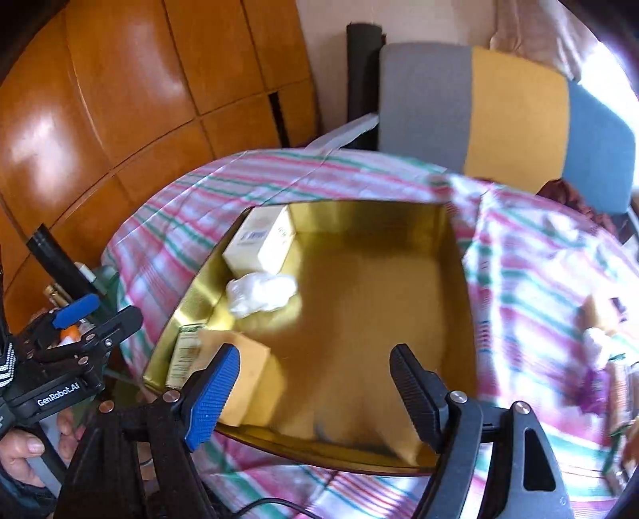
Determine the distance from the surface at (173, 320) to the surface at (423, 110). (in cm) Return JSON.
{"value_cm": 99.4}

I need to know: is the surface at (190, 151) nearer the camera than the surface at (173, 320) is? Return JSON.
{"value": false}

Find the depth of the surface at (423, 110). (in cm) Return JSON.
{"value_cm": 69.4}

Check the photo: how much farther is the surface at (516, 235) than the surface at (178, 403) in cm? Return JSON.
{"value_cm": 20.6}

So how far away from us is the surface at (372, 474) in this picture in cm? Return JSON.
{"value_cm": 11.1}

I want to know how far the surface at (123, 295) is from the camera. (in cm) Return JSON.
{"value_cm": 33.5}

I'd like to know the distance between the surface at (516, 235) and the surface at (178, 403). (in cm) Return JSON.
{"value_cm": 42.6}

